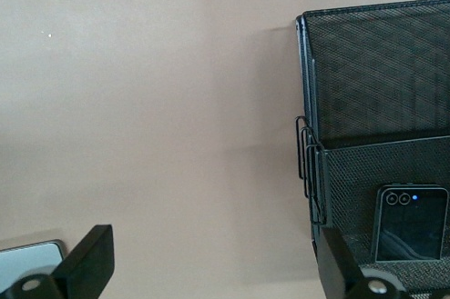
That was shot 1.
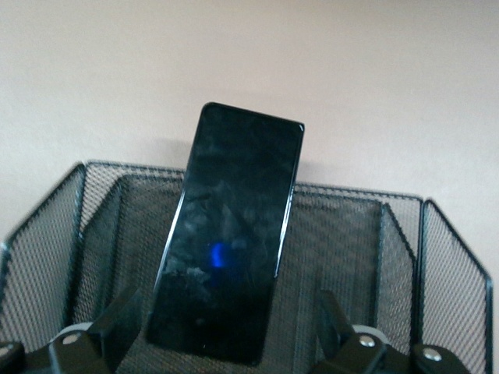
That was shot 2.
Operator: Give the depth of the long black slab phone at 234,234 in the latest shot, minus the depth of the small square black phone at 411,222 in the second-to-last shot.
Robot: -201 mm.
